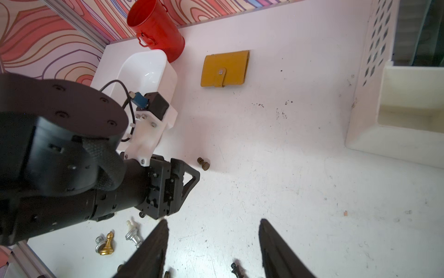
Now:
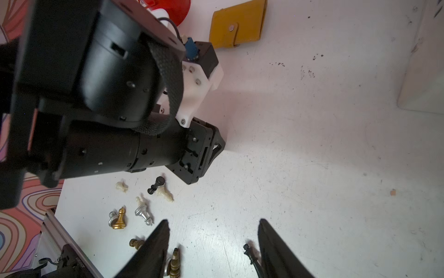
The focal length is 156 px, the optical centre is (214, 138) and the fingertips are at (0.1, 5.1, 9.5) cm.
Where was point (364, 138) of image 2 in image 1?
[324, 169]
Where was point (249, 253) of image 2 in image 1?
[236, 271]
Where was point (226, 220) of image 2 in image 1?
[215, 241]
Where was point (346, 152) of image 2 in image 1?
[312, 180]
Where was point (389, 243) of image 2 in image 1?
[345, 254]
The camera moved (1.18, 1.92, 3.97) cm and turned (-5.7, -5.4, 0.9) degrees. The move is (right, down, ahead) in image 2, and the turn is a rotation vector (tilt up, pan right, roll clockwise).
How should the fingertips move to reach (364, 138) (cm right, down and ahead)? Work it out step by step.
In image 1: (324, 169)
Lens distortion: small
Without the rotation = (324, 169) rotated by (5.7, 5.4, -0.9) degrees = (346, 153)
Parallax in x = 346 - 364 = -18 px
Pixels from centre = 346 - 214 = 132 px
Depth = (focal length * move right - pixels from centre * move ahead) / parallax = (156 * 1.18 - 132 * 3.97) / (-18) = (184.08 - 524.04) / (-18) = -339.96 / (-18) = 18.9 cm
Right of the camera = (x - centre x) * depth / focal length = (364 - 214) * 18.9 / 156 = 18.2 cm
Down from the camera = (y - centre y) * depth / focal length = (138 - 138) * 18.9 / 156 = 0.0 cm
Offset = (right, down, depth) - fingertips = (18.2, 0.0, 18.9) - (0.1, 5.1, 9.5) = (18.1, -5.1, 9.4) cm
Would closing now pinch that exact spot? no
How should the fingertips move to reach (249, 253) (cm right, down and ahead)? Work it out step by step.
In image 1: (236, 271)
Lens distortion: small
Without the rotation = (236, 271) rotated by (5.7, 5.4, -0.9) degrees = (251, 248)
Parallax in y = 248 - 253 = -5 px, too small to triangulate
Depth ~ 21.6 cm
Right of the camera ~ 4.9 cm
Down from the camera ~ 14.9 cm
Offset = (right, down, depth) - fingertips = (4.9, 14.9, 21.6) - (0.1, 5.1, 9.5) = (4.8, 9.8, 12.1) cm
Would closing now pinch that exact spot? no
